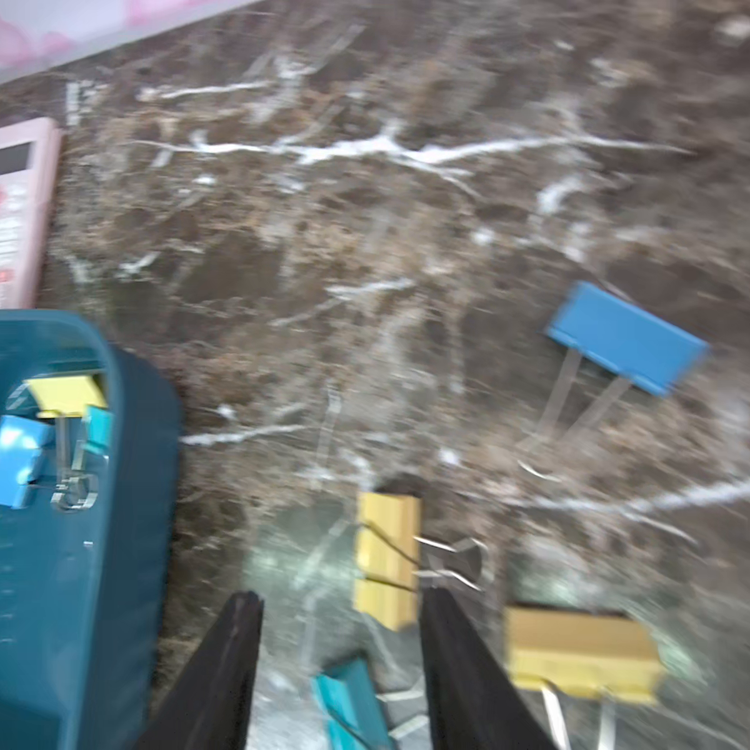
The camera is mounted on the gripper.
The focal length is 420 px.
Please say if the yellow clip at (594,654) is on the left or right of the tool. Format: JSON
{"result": "right"}
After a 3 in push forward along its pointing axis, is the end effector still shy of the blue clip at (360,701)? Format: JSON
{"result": false}
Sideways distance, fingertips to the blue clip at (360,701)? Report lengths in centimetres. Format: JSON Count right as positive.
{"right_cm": 1.1}
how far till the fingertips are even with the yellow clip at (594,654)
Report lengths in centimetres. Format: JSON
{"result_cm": 3.6}
